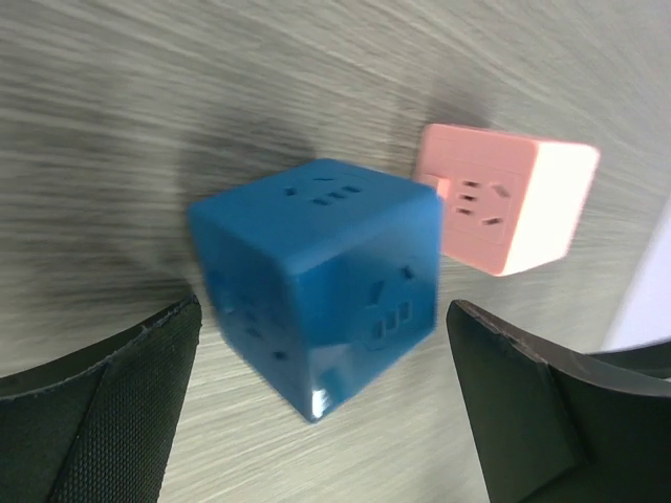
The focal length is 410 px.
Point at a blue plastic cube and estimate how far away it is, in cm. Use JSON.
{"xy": [318, 252], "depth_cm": 9.8}
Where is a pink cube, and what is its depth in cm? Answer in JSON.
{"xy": [514, 191], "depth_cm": 17.1}
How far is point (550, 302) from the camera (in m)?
0.41
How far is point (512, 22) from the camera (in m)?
0.21
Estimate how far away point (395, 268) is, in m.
0.12
